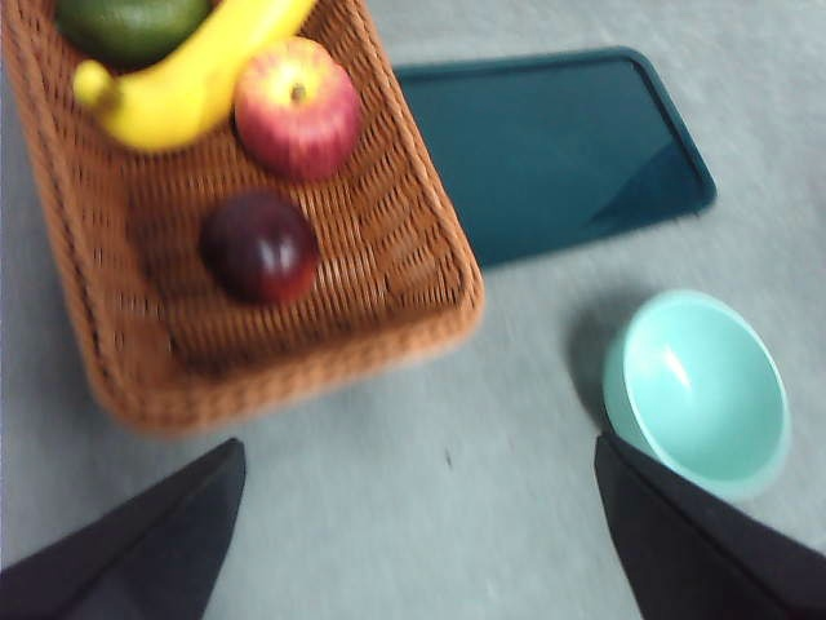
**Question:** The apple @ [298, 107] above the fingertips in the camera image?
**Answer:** yes

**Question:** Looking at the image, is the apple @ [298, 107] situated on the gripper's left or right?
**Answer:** left

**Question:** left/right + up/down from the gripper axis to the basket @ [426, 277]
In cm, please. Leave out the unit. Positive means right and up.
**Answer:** 0.1, -3.0

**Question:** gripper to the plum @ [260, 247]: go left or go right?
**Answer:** left

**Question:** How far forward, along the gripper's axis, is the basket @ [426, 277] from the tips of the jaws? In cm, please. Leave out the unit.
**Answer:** 22.2

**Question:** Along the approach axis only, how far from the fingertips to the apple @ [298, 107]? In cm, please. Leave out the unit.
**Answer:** 22.6

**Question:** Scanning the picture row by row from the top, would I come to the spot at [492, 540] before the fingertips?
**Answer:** no

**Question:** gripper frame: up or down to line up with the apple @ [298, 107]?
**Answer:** up

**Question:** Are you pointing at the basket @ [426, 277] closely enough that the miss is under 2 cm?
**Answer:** no

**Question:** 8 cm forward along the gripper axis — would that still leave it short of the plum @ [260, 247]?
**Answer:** yes

